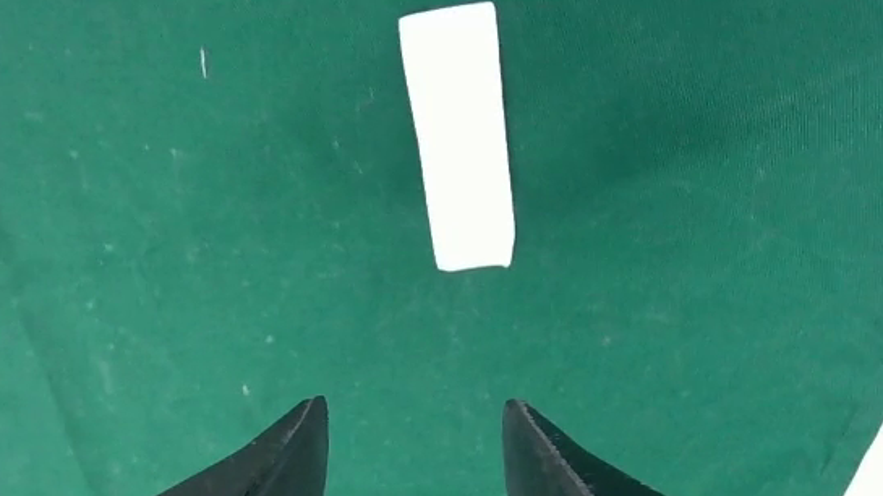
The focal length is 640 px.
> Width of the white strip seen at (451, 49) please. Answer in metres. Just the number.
0.024
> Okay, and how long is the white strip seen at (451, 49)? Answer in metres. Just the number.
0.071
